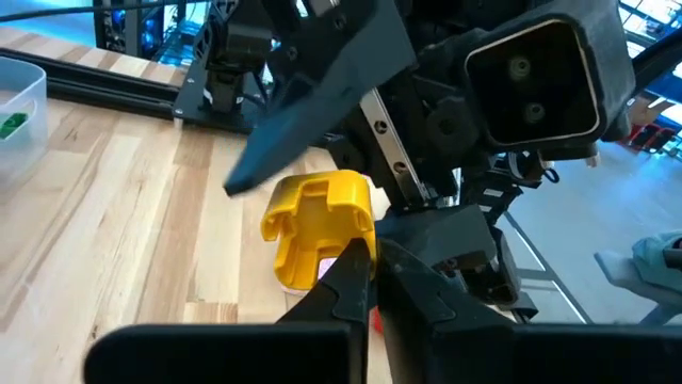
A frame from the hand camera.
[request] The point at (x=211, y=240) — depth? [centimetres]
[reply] Approximately 35.4 cm.
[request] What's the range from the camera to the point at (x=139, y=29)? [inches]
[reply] Approximately 60.4 in.
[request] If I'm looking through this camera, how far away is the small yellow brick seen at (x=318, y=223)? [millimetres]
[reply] Approximately 108 mm.
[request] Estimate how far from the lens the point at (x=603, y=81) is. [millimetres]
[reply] Approximately 120 mm.
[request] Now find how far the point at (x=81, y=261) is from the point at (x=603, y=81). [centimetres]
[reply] Approximately 37.2 cm.
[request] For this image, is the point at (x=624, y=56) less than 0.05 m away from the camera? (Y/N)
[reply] N.
